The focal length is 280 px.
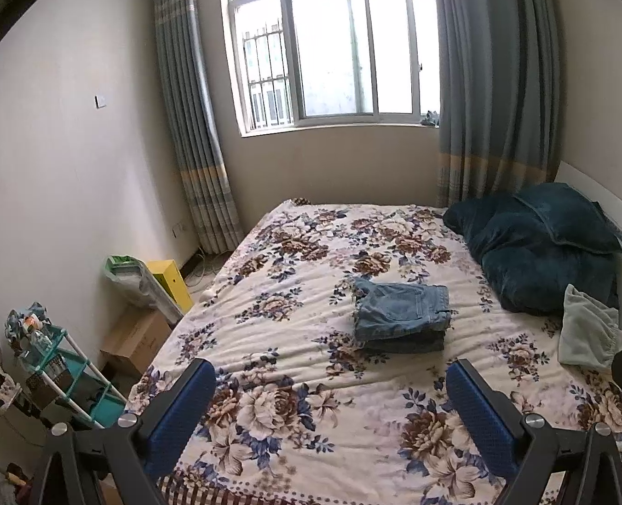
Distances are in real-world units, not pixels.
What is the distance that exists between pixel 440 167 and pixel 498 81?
73.7 centimetres

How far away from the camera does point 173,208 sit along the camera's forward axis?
2118 mm

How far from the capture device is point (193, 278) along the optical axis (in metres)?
2.216

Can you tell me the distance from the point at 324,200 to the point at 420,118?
0.930 metres

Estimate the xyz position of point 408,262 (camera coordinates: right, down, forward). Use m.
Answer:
(0.432, 0.042, 1.208)

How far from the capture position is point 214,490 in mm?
489

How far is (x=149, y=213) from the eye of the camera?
73.20 inches

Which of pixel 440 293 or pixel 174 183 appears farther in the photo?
pixel 174 183

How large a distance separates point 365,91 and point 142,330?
82.55 inches

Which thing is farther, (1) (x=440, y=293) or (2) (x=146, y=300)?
(2) (x=146, y=300)

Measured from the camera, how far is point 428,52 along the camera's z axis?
4.639ft

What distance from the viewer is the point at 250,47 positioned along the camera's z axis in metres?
1.755

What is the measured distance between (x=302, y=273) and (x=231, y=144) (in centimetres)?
137.1

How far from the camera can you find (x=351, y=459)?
54.8 centimetres

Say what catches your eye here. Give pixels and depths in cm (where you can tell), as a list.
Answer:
- floral bed cover [308,425]: 64.6 cm
- yellow box [170,283]: 172.0 cm
- teal shelf rack [69,374]
- cardboard box [136,340]: 136.3 cm

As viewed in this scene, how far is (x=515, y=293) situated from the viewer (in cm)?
83.9

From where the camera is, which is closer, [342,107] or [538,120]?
[538,120]

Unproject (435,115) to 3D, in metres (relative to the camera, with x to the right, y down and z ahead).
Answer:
(0.799, -0.926, 1.578)
